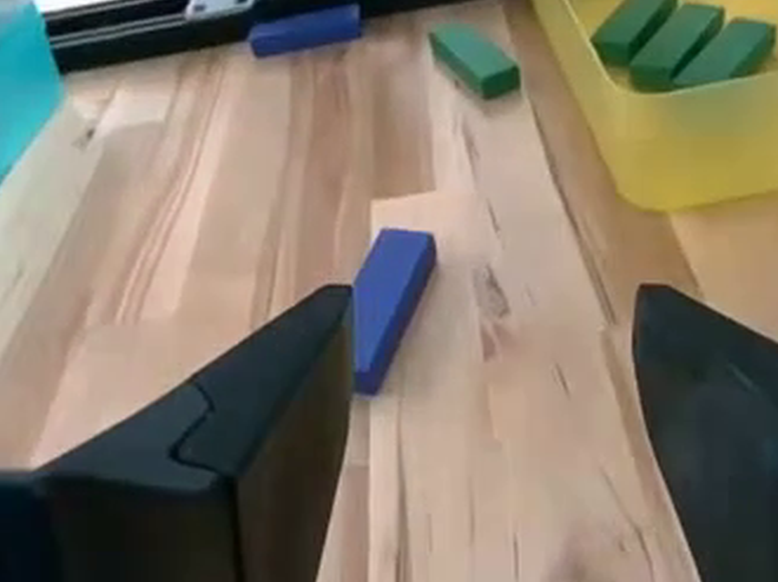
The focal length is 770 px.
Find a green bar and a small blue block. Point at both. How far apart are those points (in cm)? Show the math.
Green bar: at (644, 10), depth: about 44.5 cm
Small blue block: at (302, 31), depth: about 50.8 cm
Gap in the image plane: about 21.0 cm
Depth gap = 50.8 - 44.5 = 6.3 cm
Distance = sqrt(gap in the image plane^2 + depth gap^2) = sqrt(21.0^2 + 6.3^2) = 21.9 cm
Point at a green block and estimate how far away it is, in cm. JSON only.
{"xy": [477, 62], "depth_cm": 43.7}
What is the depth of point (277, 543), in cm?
7.0
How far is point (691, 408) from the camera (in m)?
0.087
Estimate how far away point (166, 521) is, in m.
0.046
